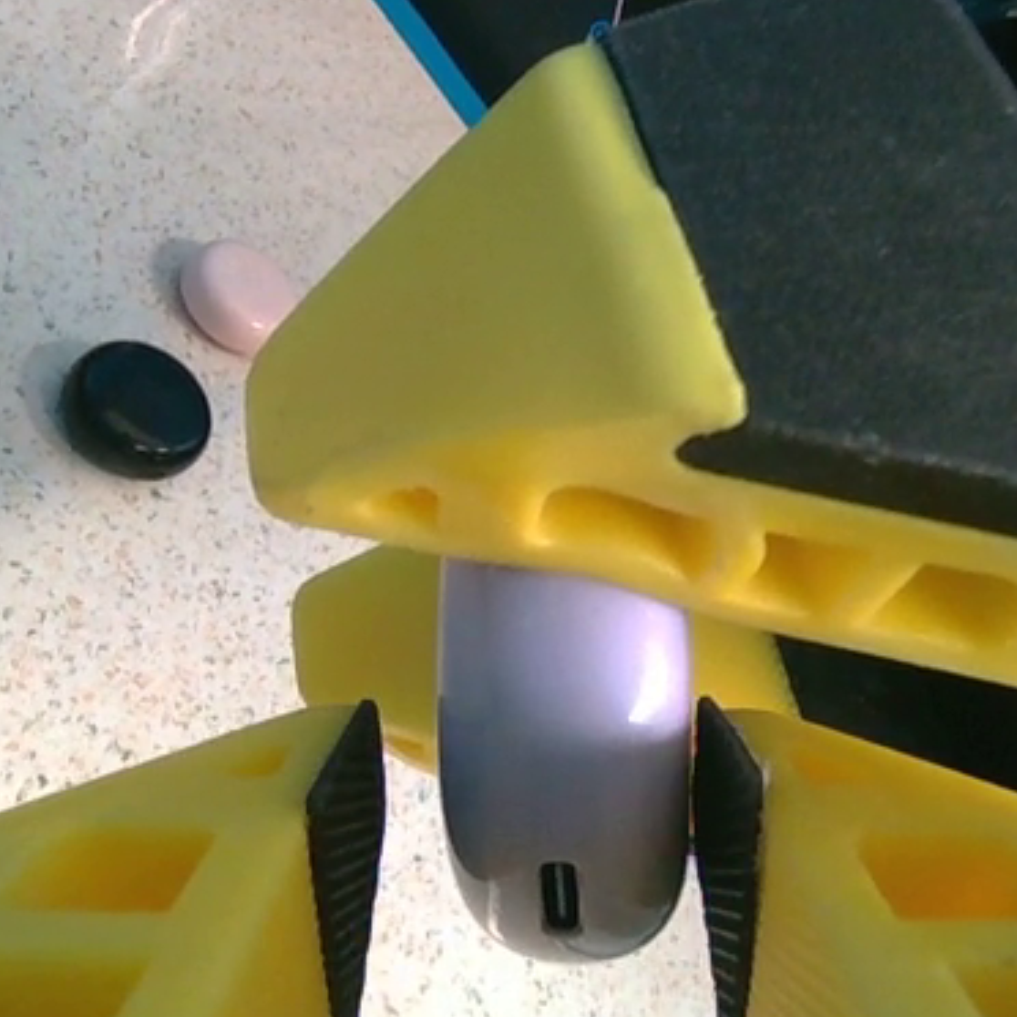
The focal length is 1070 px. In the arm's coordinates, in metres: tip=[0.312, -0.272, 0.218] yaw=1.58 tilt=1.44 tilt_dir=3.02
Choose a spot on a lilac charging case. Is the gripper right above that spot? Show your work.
Lilac charging case: pixel (559, 744)
Where the gripper would land: (539, 764)
Gap right in the picture ≈ -0.005 m
Gap up in the picture ≈ -0.003 m
Picture right, in the arm's axes = (cos(yaw), sin(yaw)) = (cos(1.58), sin(1.58)) = (-0.009, 1.000)
Picture up, in the arm's axes = (-sin(yaw), cos(yaw)) = (-1.000, -0.009)
Move = gap right · picture right + gap up · picture up = -0.005 · (-0.009, 1.000) + (-0.003) · (-1.000, -0.009) = (0.003, -0.005) m
New position = tip + move = (0.312, -0.272) + (0.003, -0.005) = (0.315, -0.277) m
Length of the move = √(0.003² + (-0.005)²) = 0.006 m
Lined up (within 0.02 m)? 0.006 < 0.02, so yes
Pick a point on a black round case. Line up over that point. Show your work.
Black round case: pixel (138, 411)
Where the gripper would land: (539, 764)
Gap right in the picture ≈ -0.002 m
Gap up in the picture ≈ 0.204 m
Picture right, in the arm's axes = (cos(yaw), sin(yaw)) = (cos(1.58), sin(1.58)) = (-0.009, 1.000)
Picture up, in the arm's axes = (-sin(yaw), cos(yaw)) = (-1.000, -0.009)
Move = gap right · picture right + gap up · picture up = -0.002 · (-0.009, 1.000) + 0.204 · (-1.000, -0.009) = (-0.204, -0.004) m
New position = tip + move = (0.312, -0.272) + (-0.204, -0.004) = (0.108, -0.276) m
Length of the move = √((-0.204)² + (-0.004)²) = 0.204 m
Lined up to begin with (within 0.02 m)? 0.204 ≥ 0.02, so no
